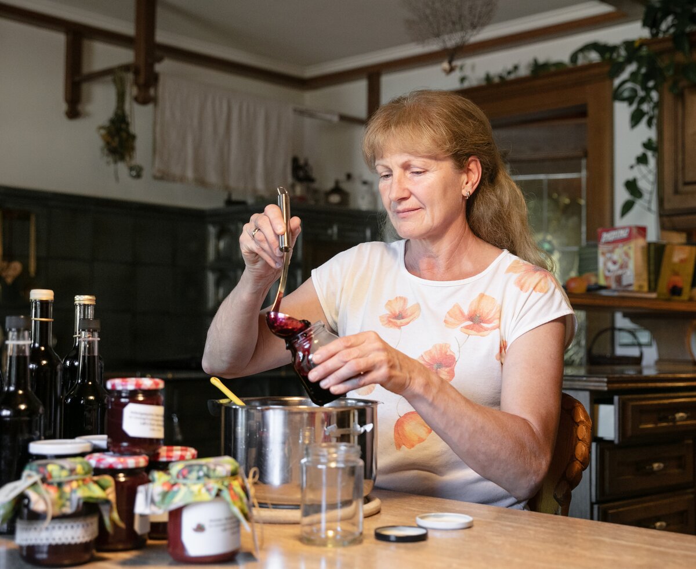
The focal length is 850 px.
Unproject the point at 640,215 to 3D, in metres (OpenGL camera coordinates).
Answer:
(1.64, 0.38, -4.75)

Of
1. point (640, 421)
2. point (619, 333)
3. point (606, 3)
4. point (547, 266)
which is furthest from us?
point (619, 333)

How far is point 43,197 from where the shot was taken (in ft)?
17.3

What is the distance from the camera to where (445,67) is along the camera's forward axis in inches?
184

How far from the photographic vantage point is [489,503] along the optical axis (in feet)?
5.04

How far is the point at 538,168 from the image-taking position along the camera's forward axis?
17.4ft

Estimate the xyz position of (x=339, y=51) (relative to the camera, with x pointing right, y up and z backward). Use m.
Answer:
(-0.06, 1.70, -6.20)

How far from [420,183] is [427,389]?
538mm

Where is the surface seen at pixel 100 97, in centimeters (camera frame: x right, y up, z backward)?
(-163, 122, -556)

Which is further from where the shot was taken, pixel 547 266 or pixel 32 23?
pixel 32 23

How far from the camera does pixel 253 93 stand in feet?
21.2

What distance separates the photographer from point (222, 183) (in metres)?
5.83

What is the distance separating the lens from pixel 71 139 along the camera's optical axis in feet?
17.8

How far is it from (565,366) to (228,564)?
9.71 ft

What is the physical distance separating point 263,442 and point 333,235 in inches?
190

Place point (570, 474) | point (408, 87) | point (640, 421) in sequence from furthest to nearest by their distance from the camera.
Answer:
point (408, 87) > point (640, 421) > point (570, 474)

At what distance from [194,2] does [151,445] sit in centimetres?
468

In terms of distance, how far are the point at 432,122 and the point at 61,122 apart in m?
4.30

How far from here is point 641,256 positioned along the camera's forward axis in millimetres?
3576

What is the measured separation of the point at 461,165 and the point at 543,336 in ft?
1.28

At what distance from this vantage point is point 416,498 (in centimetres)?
134

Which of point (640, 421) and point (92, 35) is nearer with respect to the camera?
point (640, 421)

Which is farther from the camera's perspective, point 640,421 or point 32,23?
point 32,23
